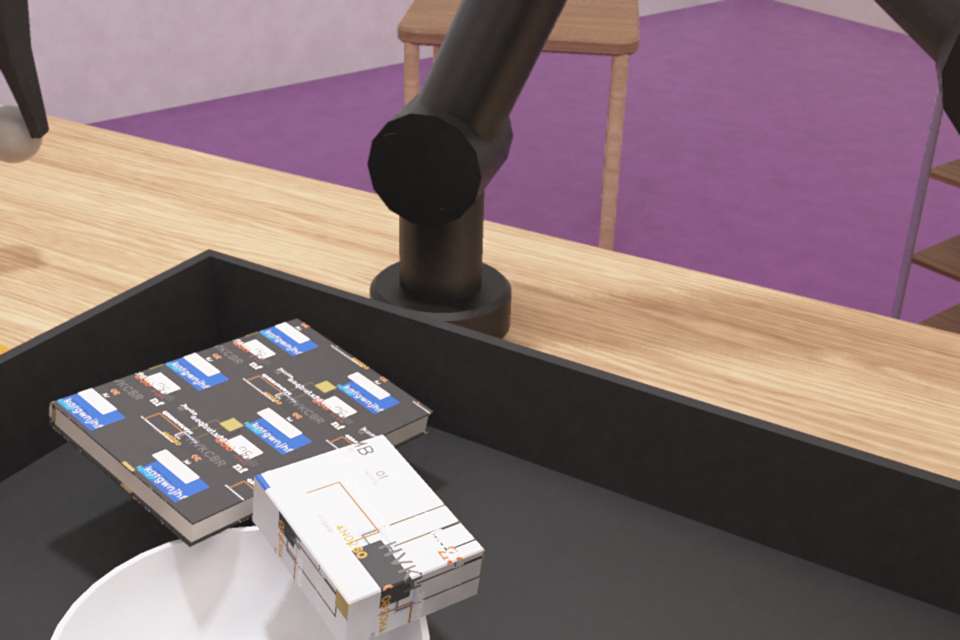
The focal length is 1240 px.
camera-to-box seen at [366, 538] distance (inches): 21.5
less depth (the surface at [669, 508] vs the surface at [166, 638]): surface at [166, 638]
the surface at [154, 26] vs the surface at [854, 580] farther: surface at [154, 26]
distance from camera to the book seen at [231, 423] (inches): 25.8
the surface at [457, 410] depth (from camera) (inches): 29.7
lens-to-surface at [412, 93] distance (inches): 89.6
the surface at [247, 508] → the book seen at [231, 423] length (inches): 2.4
